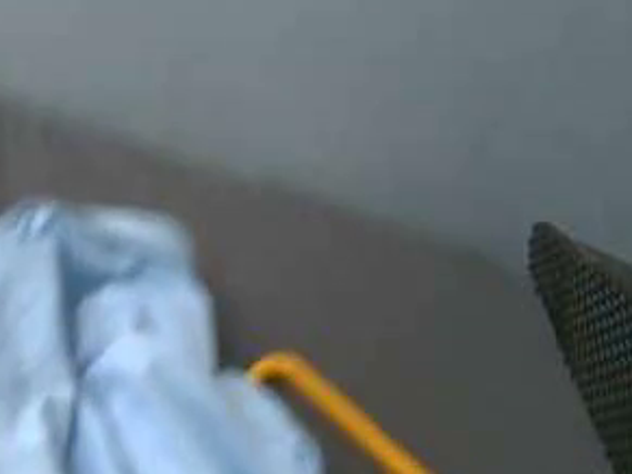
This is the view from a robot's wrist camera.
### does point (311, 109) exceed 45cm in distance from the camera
yes

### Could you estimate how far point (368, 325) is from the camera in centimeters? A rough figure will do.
54

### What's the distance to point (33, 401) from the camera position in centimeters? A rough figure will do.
40

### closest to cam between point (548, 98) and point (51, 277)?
point (51, 277)

